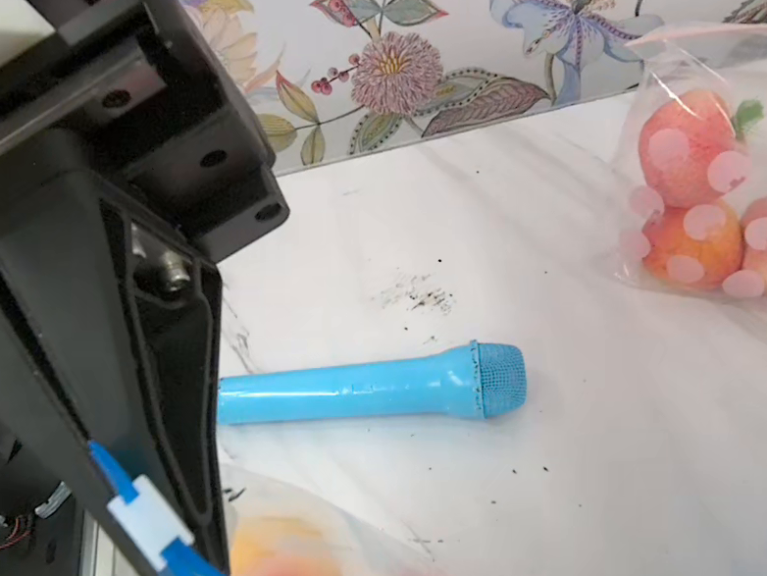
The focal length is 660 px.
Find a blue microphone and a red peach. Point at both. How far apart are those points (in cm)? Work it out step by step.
Blue microphone: pixel (474, 384), depth ≈ 41.7 cm
Red peach: pixel (695, 245), depth ≈ 44.3 cm
Offset in the image plane ≈ 17.5 cm
Depth offset = 44.3 − 41.7 = 2.6 cm
Total distance = √(offset in the image plane² + depth offset²) = √(17.5² + 2.6²) = 17.7 cm
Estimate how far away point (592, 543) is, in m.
0.395
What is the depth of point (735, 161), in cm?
39.6
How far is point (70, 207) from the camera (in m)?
0.118
